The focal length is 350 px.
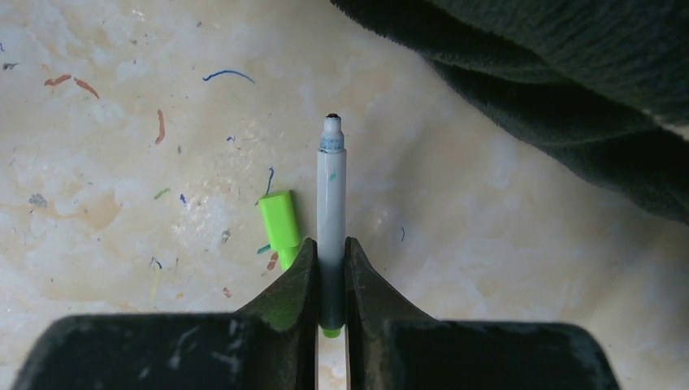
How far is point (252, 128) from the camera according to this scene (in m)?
0.157

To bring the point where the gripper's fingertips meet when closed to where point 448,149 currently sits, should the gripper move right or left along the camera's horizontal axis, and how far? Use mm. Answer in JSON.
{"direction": "right", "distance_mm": 52}

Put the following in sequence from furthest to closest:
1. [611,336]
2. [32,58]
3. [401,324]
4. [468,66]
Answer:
[611,336] > [32,58] > [468,66] > [401,324]

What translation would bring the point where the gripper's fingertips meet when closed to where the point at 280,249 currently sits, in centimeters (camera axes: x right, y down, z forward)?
(-2.4, 0.2, 0.7)

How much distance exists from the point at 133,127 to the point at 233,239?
66 millimetres

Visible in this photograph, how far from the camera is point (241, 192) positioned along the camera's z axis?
0.161 meters

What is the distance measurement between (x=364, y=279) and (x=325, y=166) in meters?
0.035

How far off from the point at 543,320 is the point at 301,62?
6.92 inches

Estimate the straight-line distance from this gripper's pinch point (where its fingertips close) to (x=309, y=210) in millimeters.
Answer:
24

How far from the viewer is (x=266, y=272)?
0.552ft

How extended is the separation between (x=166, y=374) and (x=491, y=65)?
0.099 metres

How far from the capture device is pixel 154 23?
0.484 feet

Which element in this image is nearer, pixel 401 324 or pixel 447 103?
pixel 401 324

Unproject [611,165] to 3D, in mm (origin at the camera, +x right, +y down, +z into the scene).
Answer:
(92, -11, 120)

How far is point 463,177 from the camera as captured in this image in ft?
0.544

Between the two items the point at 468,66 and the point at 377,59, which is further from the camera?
the point at 377,59

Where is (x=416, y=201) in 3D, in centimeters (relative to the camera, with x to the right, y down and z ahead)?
(3.4, 0.2, 16.6)

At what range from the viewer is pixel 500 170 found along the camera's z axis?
0.545ft

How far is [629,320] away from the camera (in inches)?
7.22

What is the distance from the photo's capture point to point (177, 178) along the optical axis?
15.9 centimetres

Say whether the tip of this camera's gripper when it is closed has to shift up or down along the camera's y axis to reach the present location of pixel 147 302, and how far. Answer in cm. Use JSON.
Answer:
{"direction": "down", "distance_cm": 3.0}

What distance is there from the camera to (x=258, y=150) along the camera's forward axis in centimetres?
15.9

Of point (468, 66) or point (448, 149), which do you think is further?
point (448, 149)

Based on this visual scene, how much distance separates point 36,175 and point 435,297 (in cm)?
19.4

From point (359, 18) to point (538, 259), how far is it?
142 millimetres

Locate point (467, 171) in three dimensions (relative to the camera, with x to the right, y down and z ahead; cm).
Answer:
(5.8, -1.2, 16.5)

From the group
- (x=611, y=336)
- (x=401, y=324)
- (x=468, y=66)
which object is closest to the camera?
(x=401, y=324)
